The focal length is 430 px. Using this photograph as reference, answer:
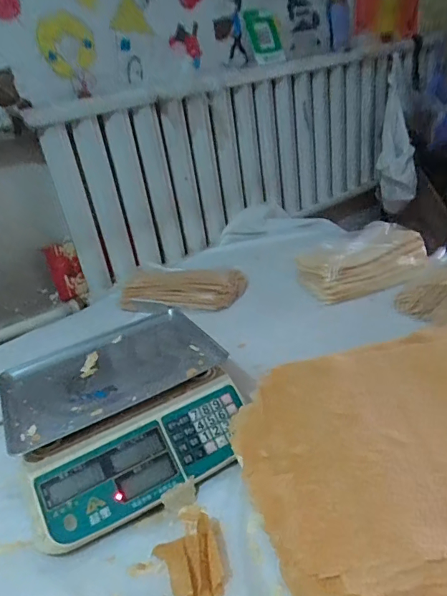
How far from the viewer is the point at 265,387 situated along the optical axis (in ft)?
1.98

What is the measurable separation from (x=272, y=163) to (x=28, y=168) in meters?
0.74

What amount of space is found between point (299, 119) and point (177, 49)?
437 mm

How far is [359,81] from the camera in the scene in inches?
60.23

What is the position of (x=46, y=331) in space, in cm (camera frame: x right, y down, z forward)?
(-44.1, 8.4, 108.1)

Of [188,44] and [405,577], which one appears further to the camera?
[188,44]

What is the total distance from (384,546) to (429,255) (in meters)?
0.79

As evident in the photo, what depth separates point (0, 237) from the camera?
43.24 inches

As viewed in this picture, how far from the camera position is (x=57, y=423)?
2.013 feet

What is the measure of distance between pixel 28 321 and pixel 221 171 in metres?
0.71

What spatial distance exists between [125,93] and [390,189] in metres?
0.95

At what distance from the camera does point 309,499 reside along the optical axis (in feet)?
1.41

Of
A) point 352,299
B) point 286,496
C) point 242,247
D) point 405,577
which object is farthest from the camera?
point 242,247

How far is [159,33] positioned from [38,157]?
46.4 centimetres

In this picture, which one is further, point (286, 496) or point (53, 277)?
point (53, 277)

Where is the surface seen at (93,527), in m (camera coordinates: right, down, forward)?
(-0.163, 0.289, 0.544)

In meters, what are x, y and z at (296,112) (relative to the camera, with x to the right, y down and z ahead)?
(0.234, -0.592, 1.382)

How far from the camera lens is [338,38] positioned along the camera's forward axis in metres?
1.43

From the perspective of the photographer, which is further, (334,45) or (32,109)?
(334,45)

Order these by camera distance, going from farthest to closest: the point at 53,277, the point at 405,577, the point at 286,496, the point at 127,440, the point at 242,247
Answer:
the point at 242,247, the point at 53,277, the point at 127,440, the point at 286,496, the point at 405,577

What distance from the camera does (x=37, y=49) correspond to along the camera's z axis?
101.3 centimetres

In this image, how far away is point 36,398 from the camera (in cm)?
66.7

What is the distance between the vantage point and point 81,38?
106.4cm
